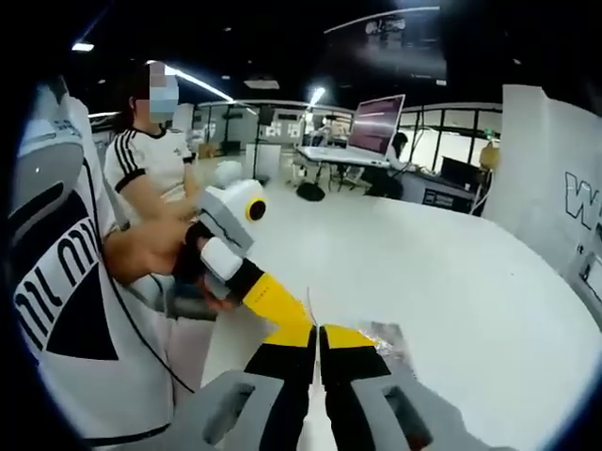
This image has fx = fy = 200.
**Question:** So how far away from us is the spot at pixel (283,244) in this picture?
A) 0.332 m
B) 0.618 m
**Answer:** A

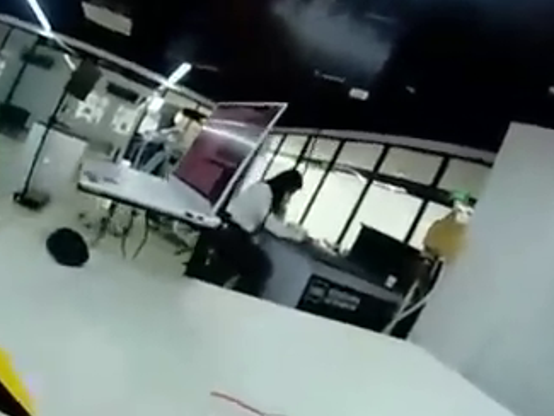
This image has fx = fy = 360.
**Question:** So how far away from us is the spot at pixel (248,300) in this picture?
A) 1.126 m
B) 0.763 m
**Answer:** B

